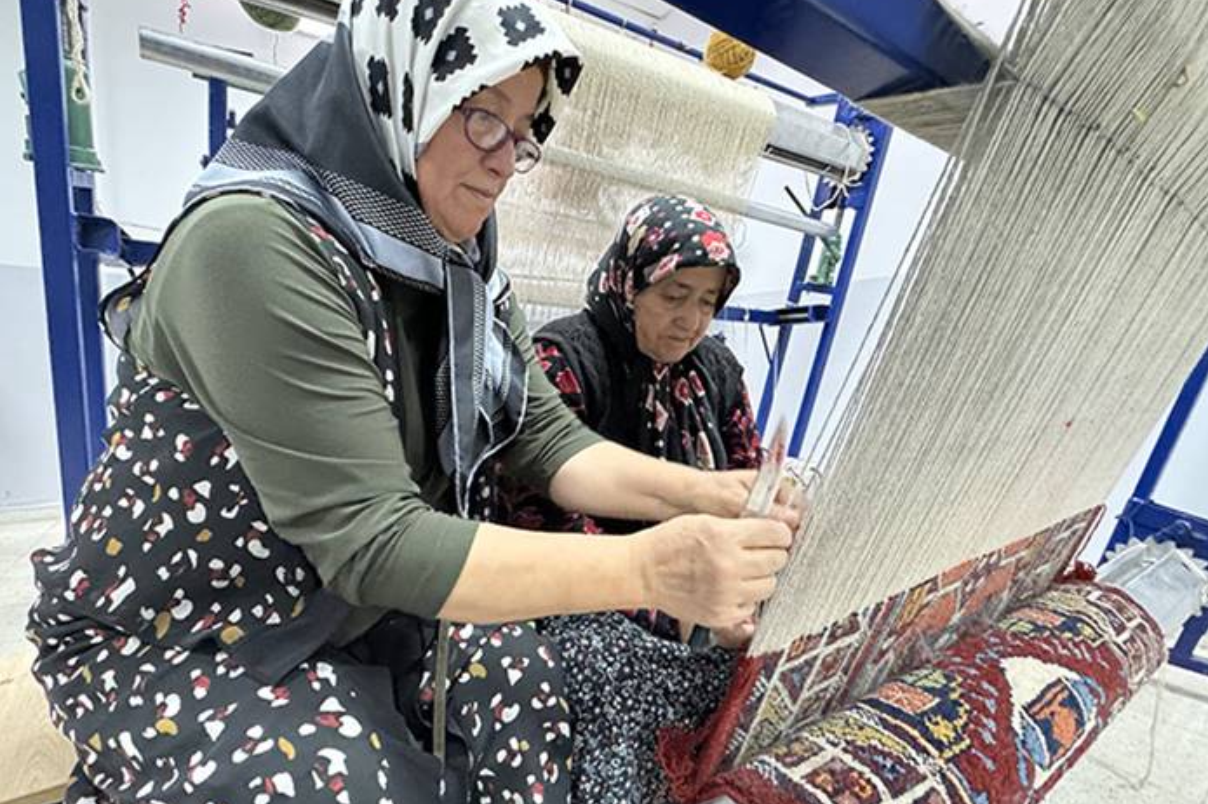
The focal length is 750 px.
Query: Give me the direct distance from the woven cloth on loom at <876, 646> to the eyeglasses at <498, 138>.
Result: 32.7 inches
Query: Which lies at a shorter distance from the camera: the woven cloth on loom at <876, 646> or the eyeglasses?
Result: the eyeglasses
